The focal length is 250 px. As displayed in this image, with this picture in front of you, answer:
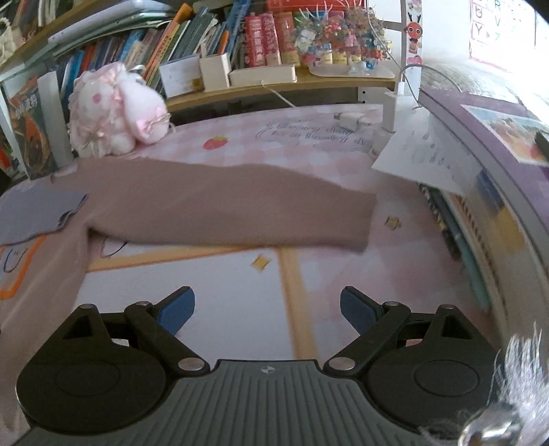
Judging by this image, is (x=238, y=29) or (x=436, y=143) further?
(x=238, y=29)

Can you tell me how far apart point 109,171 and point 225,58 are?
0.953 ft

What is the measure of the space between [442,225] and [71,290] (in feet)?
1.17

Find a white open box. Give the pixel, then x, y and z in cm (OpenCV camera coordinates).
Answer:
[214,70], at (-9.5, -29.5, 41.0)

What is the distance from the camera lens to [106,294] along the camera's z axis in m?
0.20

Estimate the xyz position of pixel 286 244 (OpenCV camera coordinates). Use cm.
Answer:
(1.8, 1.4, 21.2)

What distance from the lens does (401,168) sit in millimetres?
203

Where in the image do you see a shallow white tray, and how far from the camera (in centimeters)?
(263, 75), 41.4 centimeters

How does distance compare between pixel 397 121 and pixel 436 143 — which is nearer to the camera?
pixel 436 143

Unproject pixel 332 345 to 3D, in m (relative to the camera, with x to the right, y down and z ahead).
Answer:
(0.043, 0.076, 0.149)

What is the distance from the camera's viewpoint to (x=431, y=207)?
21.6cm

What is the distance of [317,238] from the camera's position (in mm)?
210

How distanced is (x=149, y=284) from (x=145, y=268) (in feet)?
0.06

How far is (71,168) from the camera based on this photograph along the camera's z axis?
0.41 metres

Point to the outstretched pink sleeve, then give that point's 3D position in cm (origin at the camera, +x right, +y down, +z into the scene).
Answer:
(233,216), at (-2.9, -1.1, 23.4)

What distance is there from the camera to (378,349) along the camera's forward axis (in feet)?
0.20

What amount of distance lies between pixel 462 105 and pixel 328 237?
0.16 metres

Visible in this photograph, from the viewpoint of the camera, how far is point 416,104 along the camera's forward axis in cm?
24.0

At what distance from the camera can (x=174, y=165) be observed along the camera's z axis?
0.32 m

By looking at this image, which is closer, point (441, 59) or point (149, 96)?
point (149, 96)
